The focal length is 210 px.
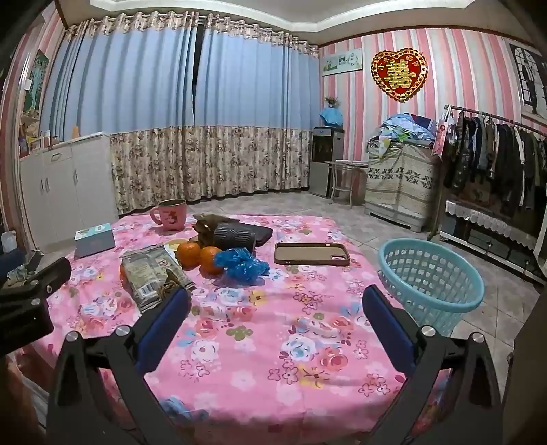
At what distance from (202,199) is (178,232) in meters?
2.268

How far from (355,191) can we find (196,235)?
2.603 meters

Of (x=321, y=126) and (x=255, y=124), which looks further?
(x=321, y=126)

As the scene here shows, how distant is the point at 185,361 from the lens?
175 mm

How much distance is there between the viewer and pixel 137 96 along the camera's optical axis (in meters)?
1.627

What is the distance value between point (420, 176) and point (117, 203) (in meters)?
3.164

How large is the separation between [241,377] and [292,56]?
11.608 ft

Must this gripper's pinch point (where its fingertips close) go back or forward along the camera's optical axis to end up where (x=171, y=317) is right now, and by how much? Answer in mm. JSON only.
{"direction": "back", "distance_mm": 49}

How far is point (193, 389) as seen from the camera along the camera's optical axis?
5.72 inches

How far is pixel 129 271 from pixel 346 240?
456 millimetres

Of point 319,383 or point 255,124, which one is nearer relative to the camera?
point 319,383

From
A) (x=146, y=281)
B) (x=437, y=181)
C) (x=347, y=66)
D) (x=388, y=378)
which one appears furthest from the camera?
(x=347, y=66)

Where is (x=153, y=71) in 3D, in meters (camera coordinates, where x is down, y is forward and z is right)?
(-1.719, 1.605, -1.360)

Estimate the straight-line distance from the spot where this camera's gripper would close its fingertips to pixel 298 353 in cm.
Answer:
12.9

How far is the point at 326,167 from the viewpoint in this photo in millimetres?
2845

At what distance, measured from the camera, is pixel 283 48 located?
2313 mm

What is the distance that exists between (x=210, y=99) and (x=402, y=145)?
2.201 meters

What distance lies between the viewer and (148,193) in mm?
2098

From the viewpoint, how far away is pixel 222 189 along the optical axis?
265.2cm

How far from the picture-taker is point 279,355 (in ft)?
0.642

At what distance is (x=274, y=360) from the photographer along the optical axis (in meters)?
0.190

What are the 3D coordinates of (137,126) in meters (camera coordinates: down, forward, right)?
(-1.078, 1.766, -1.496)

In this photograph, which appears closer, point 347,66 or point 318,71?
point 347,66

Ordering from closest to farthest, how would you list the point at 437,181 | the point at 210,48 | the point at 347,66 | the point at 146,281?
the point at 146,281, the point at 437,181, the point at 210,48, the point at 347,66

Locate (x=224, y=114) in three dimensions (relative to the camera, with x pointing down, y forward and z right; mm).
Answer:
(-1363, 2300, -623)

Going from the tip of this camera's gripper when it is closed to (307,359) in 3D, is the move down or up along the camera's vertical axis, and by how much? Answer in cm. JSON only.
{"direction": "down", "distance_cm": 10.8}

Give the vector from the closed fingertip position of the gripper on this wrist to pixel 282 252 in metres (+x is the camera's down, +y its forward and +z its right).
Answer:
(0.020, 0.298, 0.014)
